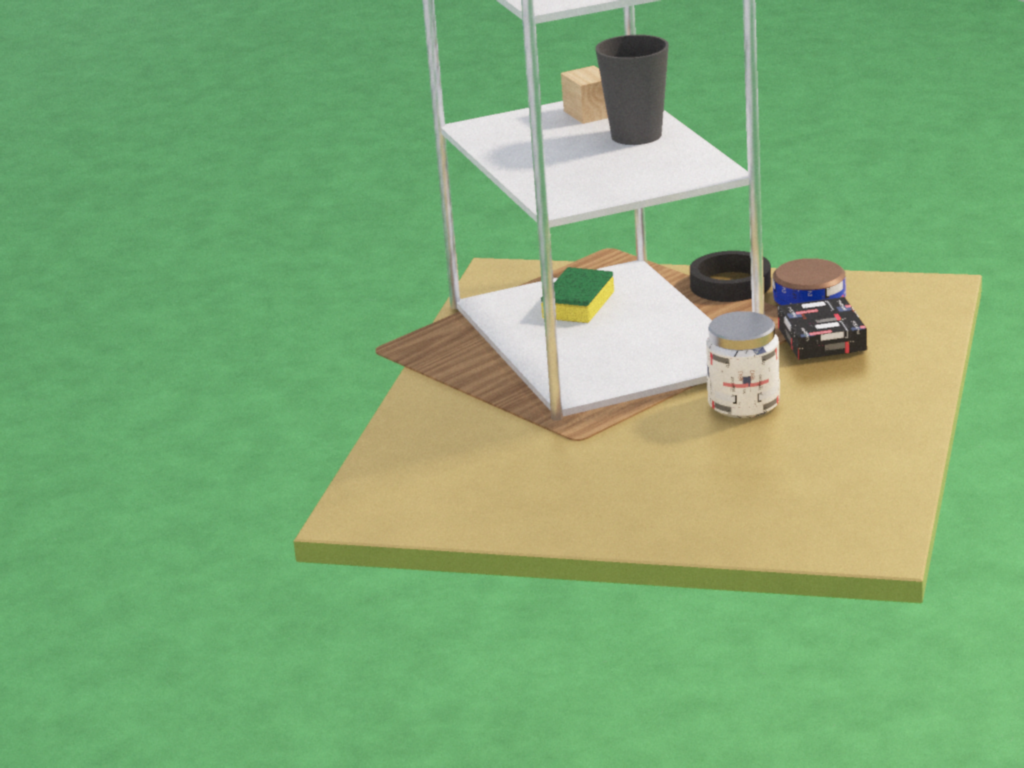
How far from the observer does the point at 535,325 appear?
2889 mm

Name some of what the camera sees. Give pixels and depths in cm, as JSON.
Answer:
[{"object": "can", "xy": [808, 281], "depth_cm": 288.0}]

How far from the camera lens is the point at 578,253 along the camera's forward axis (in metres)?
5.111

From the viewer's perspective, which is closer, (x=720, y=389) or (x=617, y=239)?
(x=720, y=389)

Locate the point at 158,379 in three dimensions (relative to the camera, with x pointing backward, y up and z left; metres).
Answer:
(-4.714, 0.009, 0.670)

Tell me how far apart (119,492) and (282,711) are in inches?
31.25

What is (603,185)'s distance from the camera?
2.668m

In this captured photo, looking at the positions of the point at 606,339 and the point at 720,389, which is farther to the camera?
the point at 606,339

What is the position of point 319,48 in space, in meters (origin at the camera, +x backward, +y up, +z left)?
(-6.429, 0.868, 0.498)

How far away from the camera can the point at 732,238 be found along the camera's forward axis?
5.124m

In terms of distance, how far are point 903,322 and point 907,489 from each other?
39.5 cm

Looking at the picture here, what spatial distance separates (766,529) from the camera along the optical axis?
96.39 inches

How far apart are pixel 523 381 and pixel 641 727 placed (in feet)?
3.092

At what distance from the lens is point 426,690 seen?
3687 mm

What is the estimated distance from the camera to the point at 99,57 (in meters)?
6.492

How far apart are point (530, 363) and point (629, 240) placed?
2.381 metres

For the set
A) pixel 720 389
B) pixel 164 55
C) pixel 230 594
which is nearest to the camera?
pixel 720 389

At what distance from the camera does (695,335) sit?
9.296ft
